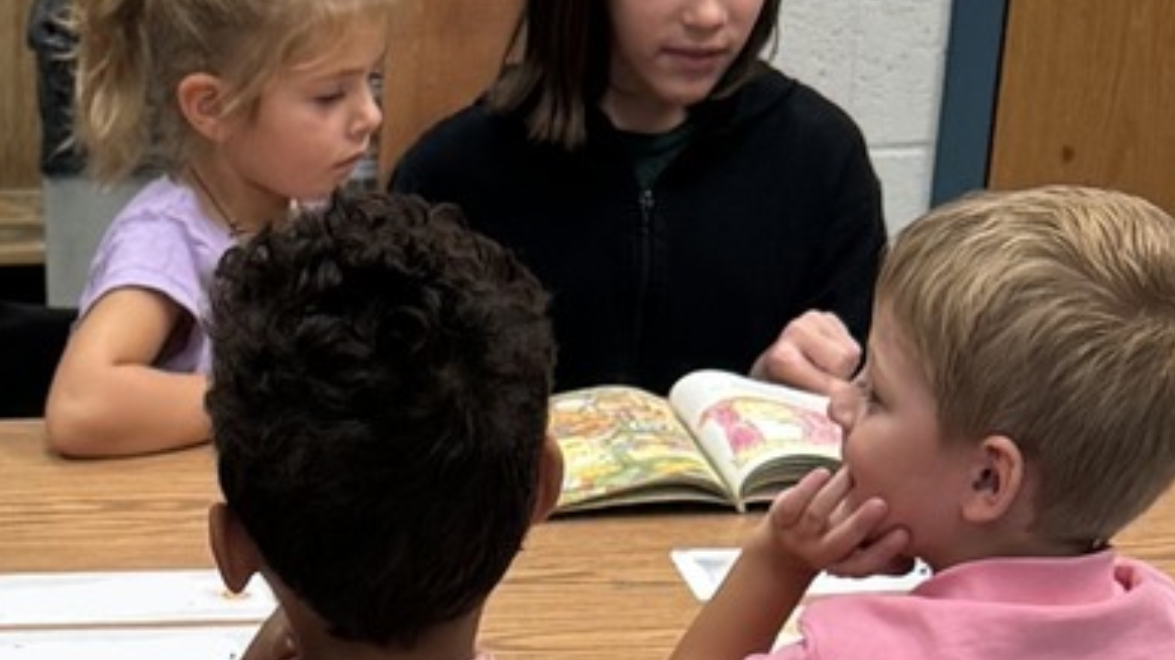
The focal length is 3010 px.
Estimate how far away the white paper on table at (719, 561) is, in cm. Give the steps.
Opposite edges: (678, 574), (929, 574)
Actual span ≈ 17.6 cm
Span in the image = 929 - 678 = 251 px
Distance from the camera = focal length * actual span / span in the image = 3010 * 17.6 / 251 = 211.1 cm
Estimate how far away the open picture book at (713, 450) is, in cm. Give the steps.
Opposite edges: (556, 441), (840, 436)
Actual span ≈ 21.0 cm
Span in the image = sqrt((840 - 556)^2 + (441 - 436)^2) = 284 px
Distance from the camera = focal length * actual span / span in the image = 3010 * 21.0 / 284 = 222.6 cm
